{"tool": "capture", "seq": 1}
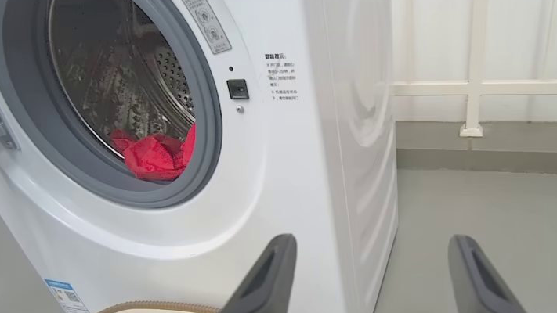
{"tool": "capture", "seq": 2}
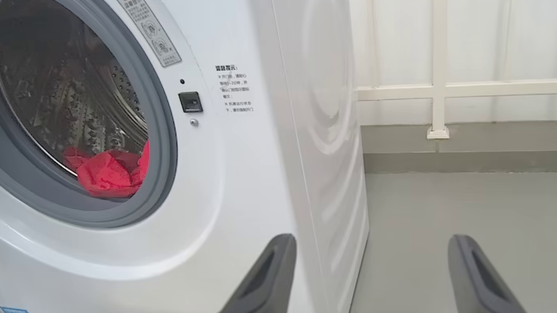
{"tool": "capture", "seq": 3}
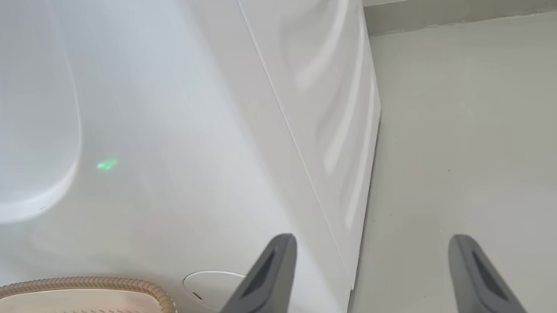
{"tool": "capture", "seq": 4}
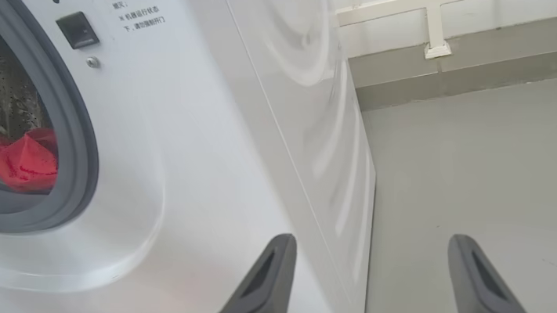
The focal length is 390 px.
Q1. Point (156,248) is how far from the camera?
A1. 40.4 cm

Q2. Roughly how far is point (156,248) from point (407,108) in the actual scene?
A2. 86.0 cm

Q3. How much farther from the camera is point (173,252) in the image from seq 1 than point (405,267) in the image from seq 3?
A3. 14.2 cm

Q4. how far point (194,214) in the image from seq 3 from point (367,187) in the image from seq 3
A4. 30.7 cm

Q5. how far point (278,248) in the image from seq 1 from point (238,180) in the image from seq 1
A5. 41.6 cm

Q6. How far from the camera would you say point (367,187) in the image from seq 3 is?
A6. 56.4 cm

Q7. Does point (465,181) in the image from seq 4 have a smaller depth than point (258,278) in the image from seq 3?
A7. Nope

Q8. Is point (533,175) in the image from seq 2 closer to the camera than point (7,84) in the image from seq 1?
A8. Nope

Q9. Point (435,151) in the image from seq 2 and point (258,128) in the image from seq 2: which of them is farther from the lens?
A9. Point (435,151) in the image from seq 2

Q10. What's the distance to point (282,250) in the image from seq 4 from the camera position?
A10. 9.7 cm

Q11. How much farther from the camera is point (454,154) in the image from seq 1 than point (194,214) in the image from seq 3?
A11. 82.8 cm

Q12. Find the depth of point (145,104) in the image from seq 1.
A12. 93.8 cm

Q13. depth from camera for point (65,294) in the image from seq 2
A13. 65.6 cm

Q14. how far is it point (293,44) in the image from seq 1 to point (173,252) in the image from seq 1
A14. 37.6 cm

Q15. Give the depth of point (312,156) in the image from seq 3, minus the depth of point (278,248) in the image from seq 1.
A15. 25.3 cm

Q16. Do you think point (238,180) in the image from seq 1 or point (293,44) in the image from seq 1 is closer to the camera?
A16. Point (293,44) in the image from seq 1

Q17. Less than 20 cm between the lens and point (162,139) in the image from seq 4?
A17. Nope

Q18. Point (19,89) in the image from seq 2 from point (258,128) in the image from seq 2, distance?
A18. 48.4 cm

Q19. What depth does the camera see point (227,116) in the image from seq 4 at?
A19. 29.8 cm

